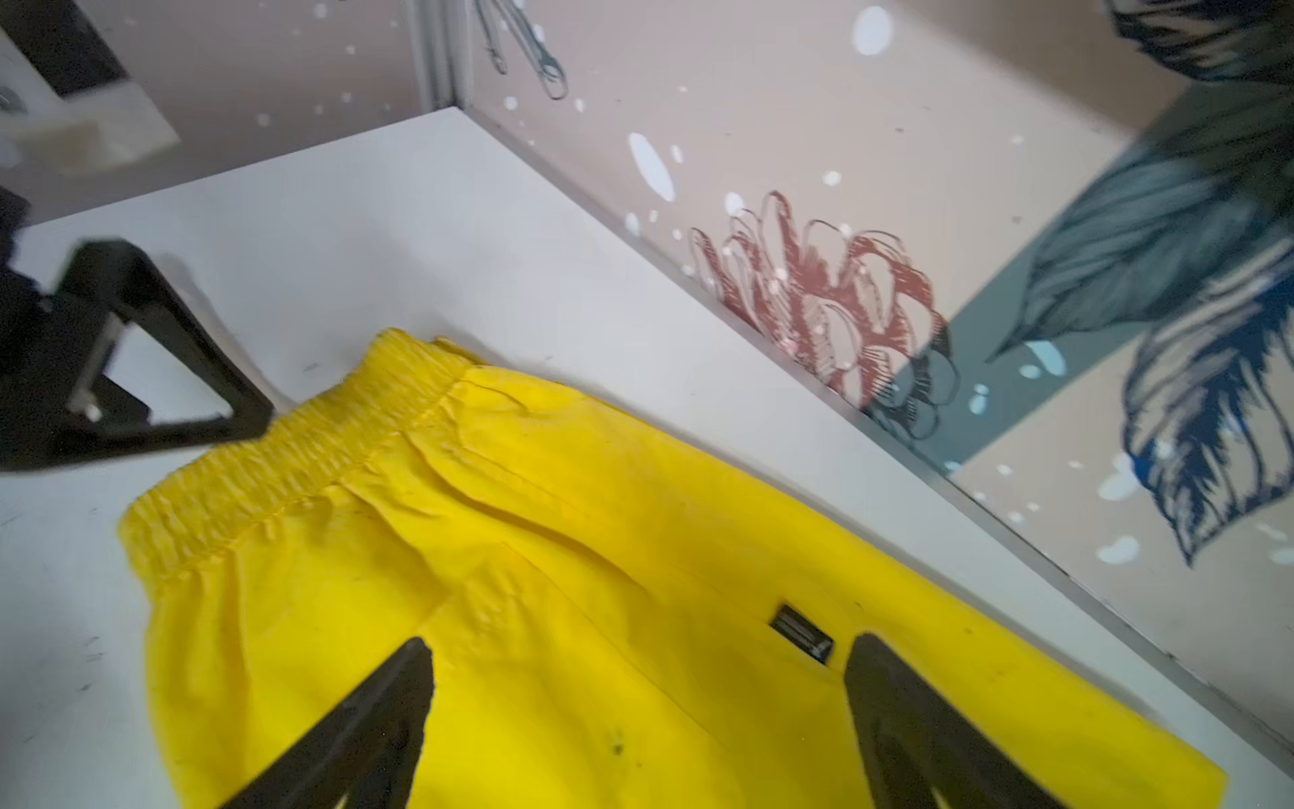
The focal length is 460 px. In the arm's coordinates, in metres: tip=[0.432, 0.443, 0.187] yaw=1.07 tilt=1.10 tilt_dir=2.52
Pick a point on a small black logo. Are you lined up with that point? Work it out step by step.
Small black logo: at (803, 631)
Spot straight below the gripper: (563, 706)
Offset right in the image: about 0.133 m
Offset up in the image: about 0.035 m
Image right, in the arm's axes = (cos(yaw), sin(yaw)) = (cos(1.07), sin(1.07)) = (0.480, 0.877)
Image up, in the arm's axes = (-sin(yaw), cos(yaw)) = (-0.877, 0.480)
Move = offset right * image right + offset up * image up = 0.133 * (0.480, 0.877) + 0.035 * (-0.877, 0.480) = (0.033, 0.133) m
New position = tip + move = (0.432, 0.443) + (0.033, 0.133) = (0.465, 0.576) m
Distance to move = sqrt(0.033^2 + 0.133^2) = 0.137 m
Lined up (within 0.02 m)? 0.137 >= 0.02, so no
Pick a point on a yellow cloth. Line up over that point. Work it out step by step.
Yellow cloth: at (560, 524)
Spot straight below the gripper: (563, 706)
Offset right in the image: about -0.010 m
Offset up in the image: about 0.081 m
Image right, in the arm's axes = (cos(yaw), sin(yaw)) = (cos(1.07), sin(1.07)) = (0.480, 0.877)
Image up, in the arm's axes = (-sin(yaw), cos(yaw)) = (-0.877, 0.480)
Move = offset right * image right + offset up * image up = -0.010 * (0.480, 0.877) + 0.081 * (-0.877, 0.480) = (-0.076, 0.030) m
New position = tip + move = (0.432, 0.443) + (-0.076, 0.030) = (0.356, 0.473) m
Distance to move = sqrt((-0.076)^2 + 0.030^2) = 0.082 m
Lined up already (within 0.02 m)? 0.082 >= 0.02, so no
